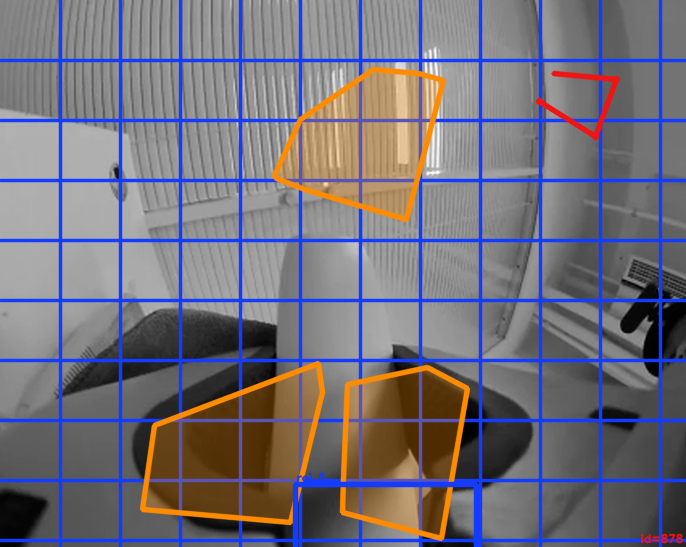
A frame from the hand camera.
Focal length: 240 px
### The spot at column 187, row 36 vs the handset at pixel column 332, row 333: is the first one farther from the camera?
yes

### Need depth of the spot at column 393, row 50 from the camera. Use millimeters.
~489 mm

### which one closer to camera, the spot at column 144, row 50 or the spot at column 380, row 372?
the spot at column 380, row 372

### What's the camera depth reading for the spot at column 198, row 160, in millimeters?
~428 mm

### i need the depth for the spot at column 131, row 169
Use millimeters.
~359 mm

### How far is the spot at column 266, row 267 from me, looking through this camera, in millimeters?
~612 mm

